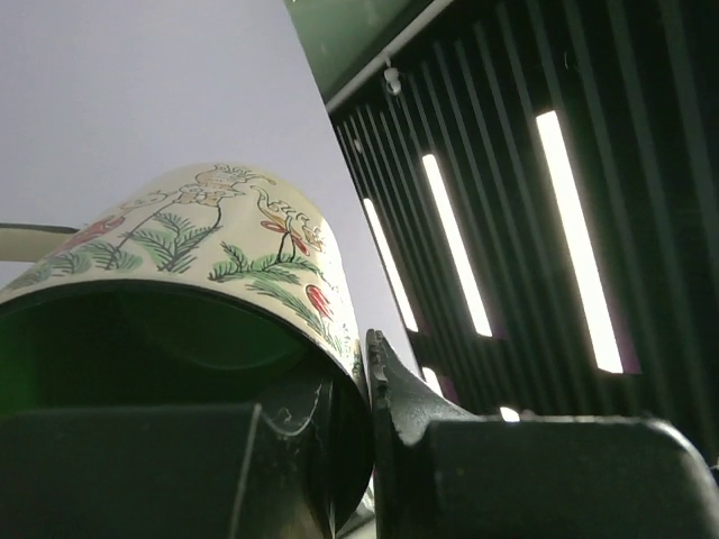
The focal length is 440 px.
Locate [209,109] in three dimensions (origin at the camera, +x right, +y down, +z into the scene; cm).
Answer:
(-27.2, -29.6, 78.3)

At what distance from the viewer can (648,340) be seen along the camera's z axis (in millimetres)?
1714

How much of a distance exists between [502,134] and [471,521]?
226.4cm

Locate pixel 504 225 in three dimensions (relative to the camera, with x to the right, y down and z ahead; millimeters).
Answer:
(779, -263, 2366)

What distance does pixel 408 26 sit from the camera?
218.3cm

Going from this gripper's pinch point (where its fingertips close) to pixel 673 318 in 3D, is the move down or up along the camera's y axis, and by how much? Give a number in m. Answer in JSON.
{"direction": "down", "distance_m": 0.153}

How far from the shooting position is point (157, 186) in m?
0.129

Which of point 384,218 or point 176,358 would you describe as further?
point 384,218

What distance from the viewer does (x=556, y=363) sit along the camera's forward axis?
2.394 meters

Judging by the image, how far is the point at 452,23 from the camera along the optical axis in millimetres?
2026

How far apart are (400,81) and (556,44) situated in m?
1.137

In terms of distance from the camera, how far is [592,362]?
2.187 metres

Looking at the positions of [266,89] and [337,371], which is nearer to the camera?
[337,371]

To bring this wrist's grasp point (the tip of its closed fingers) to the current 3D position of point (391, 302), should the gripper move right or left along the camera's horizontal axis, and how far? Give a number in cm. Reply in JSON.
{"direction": "right", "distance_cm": 6.9}

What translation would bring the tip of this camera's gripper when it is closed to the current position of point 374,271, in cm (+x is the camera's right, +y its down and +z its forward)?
(3.1, -2.5, 79.7)

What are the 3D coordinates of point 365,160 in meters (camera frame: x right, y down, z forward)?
(0.034, -0.844, 3.247)

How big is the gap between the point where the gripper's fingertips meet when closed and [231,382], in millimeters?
51

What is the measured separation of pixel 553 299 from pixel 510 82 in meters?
1.039

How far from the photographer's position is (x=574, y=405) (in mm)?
2426

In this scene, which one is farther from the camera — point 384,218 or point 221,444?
point 384,218

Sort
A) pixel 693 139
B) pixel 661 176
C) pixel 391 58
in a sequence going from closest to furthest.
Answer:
1. pixel 693 139
2. pixel 661 176
3. pixel 391 58

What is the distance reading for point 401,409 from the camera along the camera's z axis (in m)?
0.073

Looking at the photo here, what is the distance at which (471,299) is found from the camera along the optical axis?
2.832m

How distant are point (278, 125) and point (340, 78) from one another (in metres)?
2.242

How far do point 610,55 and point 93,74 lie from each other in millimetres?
1460

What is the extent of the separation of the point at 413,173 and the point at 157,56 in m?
2.235

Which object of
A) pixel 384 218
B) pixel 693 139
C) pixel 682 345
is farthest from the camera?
pixel 384 218
